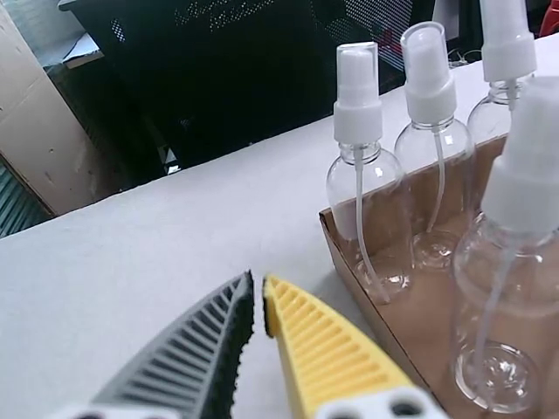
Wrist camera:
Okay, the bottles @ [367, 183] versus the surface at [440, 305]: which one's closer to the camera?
bottles @ [367, 183]
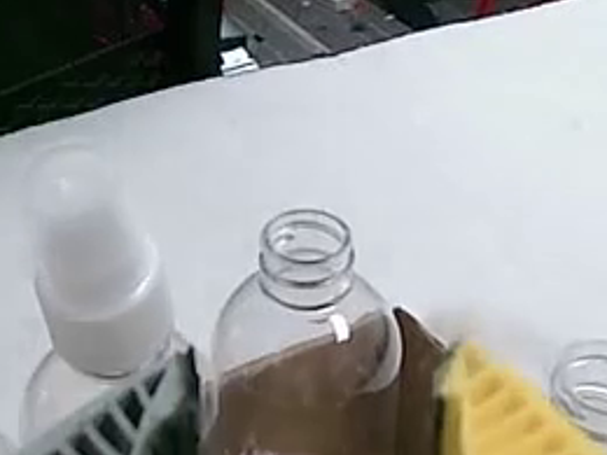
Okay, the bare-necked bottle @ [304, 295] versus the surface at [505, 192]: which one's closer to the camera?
bare-necked bottle @ [304, 295]
